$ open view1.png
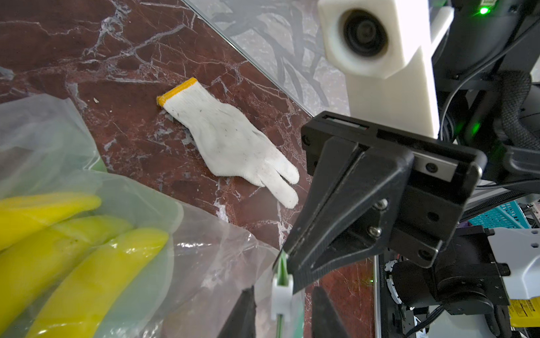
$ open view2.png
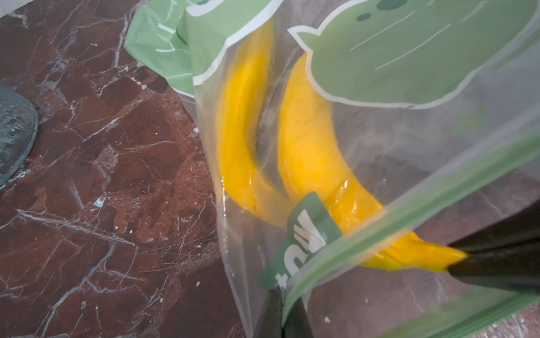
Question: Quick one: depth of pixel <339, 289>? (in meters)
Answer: 0.151 metres.

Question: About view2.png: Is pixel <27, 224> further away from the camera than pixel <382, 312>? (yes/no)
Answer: Yes.

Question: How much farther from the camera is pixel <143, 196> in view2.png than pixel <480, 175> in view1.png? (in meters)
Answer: 0.112 metres.

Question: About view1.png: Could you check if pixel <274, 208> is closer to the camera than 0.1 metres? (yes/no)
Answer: No.

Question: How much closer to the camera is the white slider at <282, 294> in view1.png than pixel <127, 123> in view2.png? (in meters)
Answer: 0.150 metres.

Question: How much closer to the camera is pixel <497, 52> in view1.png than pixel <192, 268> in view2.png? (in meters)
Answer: 0.053 metres.

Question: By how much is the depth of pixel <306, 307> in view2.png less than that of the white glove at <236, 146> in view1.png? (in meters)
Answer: 0.144 metres.

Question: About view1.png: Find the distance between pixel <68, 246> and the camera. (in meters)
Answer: 0.149 metres.

